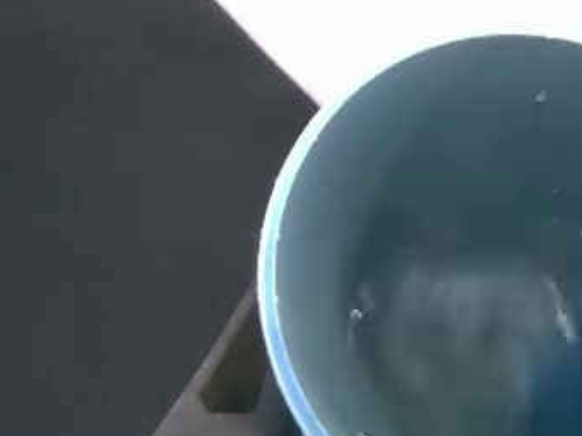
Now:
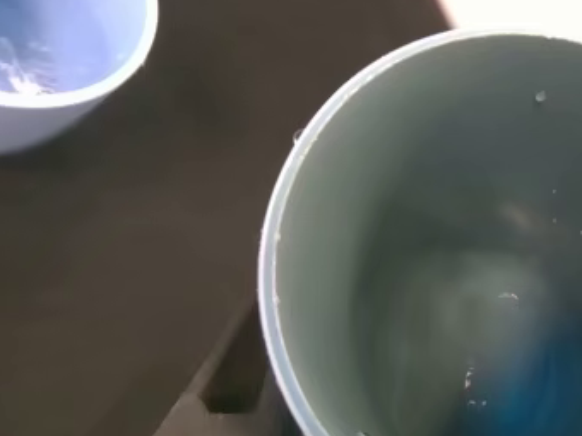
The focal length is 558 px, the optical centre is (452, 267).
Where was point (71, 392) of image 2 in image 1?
out of view
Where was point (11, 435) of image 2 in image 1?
out of view
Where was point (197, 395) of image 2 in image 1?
on the gripper
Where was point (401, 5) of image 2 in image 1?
[191, 38]
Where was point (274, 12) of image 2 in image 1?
[37, 65]
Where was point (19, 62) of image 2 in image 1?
out of view
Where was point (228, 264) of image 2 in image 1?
[4, 300]
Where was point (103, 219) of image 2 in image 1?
out of view
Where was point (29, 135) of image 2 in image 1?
out of view
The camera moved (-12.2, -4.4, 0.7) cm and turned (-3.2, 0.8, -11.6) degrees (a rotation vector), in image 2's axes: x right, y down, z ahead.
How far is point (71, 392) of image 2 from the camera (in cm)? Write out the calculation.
In image 1: out of view, so can't triangulate
Depth by eye ≈ 22.0 cm
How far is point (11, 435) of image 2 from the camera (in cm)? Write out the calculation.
In image 1: out of view, so can't triangulate
Depth by eye ≈ 20.5 cm
